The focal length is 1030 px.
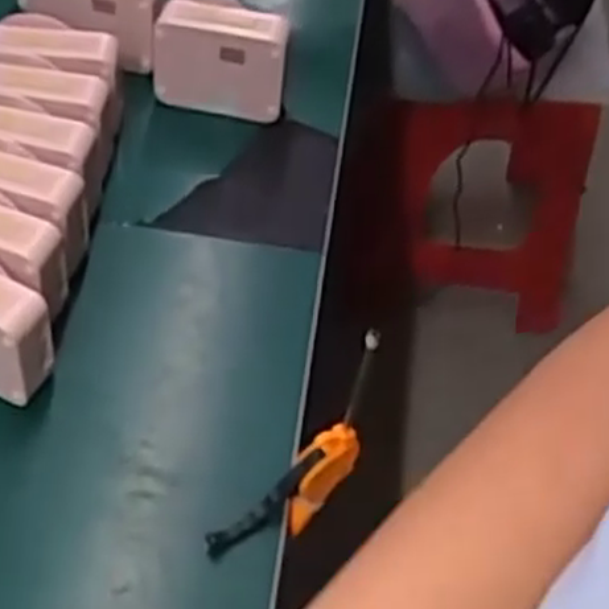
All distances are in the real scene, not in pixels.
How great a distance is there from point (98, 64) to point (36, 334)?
11.32 inches

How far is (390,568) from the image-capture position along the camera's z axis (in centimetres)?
40.3

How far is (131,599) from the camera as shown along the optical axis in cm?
70.2

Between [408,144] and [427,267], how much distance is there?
0.214 m

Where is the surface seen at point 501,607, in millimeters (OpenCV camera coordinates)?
(73, 113, 393)

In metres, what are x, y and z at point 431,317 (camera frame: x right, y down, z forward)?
(0.203, 0.021, 1.682)

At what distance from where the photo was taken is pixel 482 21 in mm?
1259

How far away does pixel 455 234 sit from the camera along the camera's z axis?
168.2cm

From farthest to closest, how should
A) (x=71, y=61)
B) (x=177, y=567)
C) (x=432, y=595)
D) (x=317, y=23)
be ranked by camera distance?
(x=317, y=23), (x=71, y=61), (x=177, y=567), (x=432, y=595)

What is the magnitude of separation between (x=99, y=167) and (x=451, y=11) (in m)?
0.584

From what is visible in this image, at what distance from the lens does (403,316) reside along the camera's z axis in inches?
65.35

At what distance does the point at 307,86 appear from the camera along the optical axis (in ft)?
3.664

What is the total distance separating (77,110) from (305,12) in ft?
1.169

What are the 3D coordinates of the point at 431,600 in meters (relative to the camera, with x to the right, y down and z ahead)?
(0.048, 0.112, 0.397)

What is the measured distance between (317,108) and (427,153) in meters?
0.481

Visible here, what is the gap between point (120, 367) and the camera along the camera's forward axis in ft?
2.697

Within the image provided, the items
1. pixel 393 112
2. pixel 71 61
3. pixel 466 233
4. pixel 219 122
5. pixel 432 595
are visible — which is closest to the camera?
pixel 432 595

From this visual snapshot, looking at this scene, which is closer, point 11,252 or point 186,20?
point 11,252

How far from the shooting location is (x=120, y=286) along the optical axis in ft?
2.858

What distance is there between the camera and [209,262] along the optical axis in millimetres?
896

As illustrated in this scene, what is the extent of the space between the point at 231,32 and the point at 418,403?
38.06 inches

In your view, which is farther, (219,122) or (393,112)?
(393,112)

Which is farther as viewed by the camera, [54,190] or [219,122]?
[219,122]
